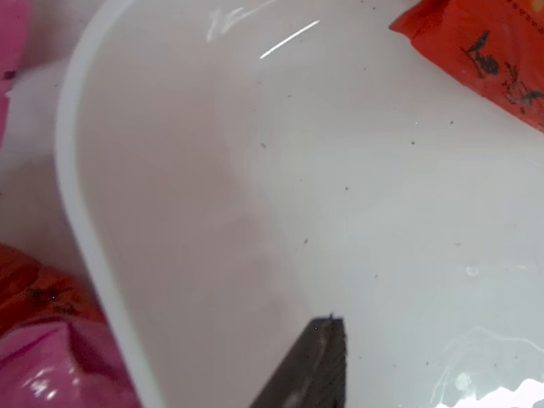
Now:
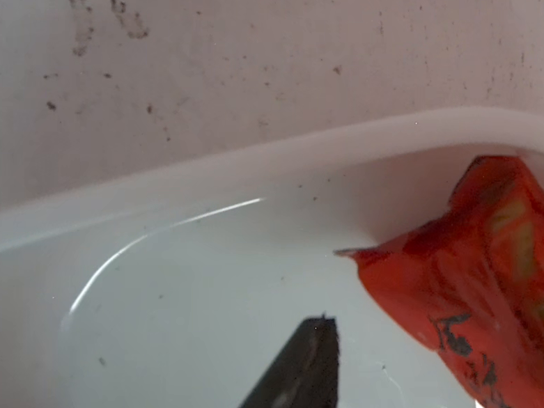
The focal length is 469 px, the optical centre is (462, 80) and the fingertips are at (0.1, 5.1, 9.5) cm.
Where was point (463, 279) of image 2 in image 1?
[476, 4]
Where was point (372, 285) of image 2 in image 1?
[424, 49]
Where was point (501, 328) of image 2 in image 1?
[511, 31]
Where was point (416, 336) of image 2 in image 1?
[463, 80]
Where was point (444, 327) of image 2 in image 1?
[475, 55]
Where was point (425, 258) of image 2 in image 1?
[449, 2]
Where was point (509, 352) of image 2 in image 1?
[524, 51]
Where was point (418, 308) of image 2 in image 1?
[456, 50]
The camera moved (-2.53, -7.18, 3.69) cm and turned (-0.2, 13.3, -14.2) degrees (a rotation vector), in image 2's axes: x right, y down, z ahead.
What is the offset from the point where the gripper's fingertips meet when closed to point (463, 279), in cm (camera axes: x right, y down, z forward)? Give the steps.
Same point in image 1: (476, 4)
Lens distortion: small
With the camera's turn undone = (476, 4) rotated by (0.2, -13.3, 14.2) degrees = (386, -7)
Parallax in y = -7 − 279 = -286 px
Pixels from centre = -7 − 80 = -87 px
Depth = (focal length × move down − pixels from centre × move ahead) / parallax = (469 × (-7.18) − (-87) × 3.69) / (-286) = (-3367.42 − (-321.03)) / (-286) = -3046.39 / (-286) = 10.7 cm
Right of the camera ≈ 0.0 cm
Down from the camera ≈ 4.2 cm
Offset = (right, down, depth) − fingertips = (0.0, 4.2, 10.7) − (0.1, 5.1, 9.5) = (-0.1, -0.9, 1.2) cm
Is that point where the fingertips would close? maybe
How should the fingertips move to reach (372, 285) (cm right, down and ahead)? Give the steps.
Same point in image 1: (424, 49)
Lens distortion: small
With the camera's turn undone = (424, 49) rotated by (0.2, -13.3, 14.2) degrees = (321, 23)
Parallax in y = 23 − 285 = -262 px
Pixels from centre = 23 − 80 = -57 px
Depth = (focal length × move down − pixels from centre × move ahead) / parallax = (469 × (-7.18) − (-57) × 3.69) / (-262) = (-3367.42 − (-210.33)) / (-262) = -3157.09 / (-262) = 12.0 cm
Right of the camera ≈ -2.3 cm
Down from the camera ≈ 4.9 cm
Offset = (right, down, depth) − fingertips = (-2.3, 4.9, 12.0) − (0.1, 5.1, 9.5) = (-2.4, -0.2, 2.5) cm
Is that point where the fingertips would close? no
